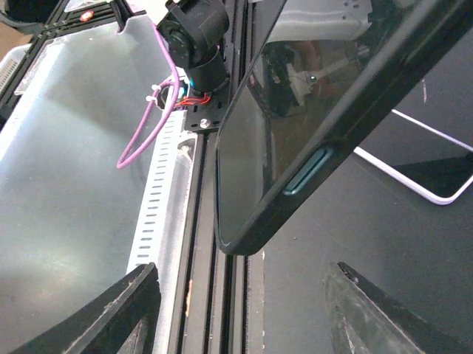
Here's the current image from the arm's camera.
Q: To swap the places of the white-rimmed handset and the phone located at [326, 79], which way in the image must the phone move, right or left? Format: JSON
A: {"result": "right"}
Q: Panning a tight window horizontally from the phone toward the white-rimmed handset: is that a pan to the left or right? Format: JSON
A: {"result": "right"}
